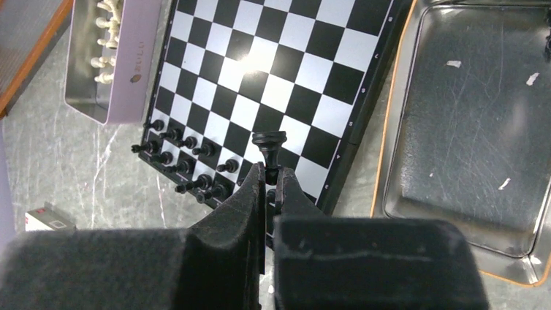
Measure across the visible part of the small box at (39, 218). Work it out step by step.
Real span ≈ 7.6 cm
Edge pixels: (25, 219), (66, 218)
Span in the image = √((66 − 25)² + (219 − 218)²) = 41 px
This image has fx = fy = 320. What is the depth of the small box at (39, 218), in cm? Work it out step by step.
Distance from the camera = focal length × real span ÷ span in the image = 320 × 7.6 ÷ 41 = 59.3 cm
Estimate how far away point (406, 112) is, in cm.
27.9
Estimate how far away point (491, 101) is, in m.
0.25
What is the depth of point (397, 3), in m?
0.26
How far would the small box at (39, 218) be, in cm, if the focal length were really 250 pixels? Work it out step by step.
Distance from the camera = focal length × real span ÷ span in the image = 250 × 7.6 ÷ 41 = 46.3 cm
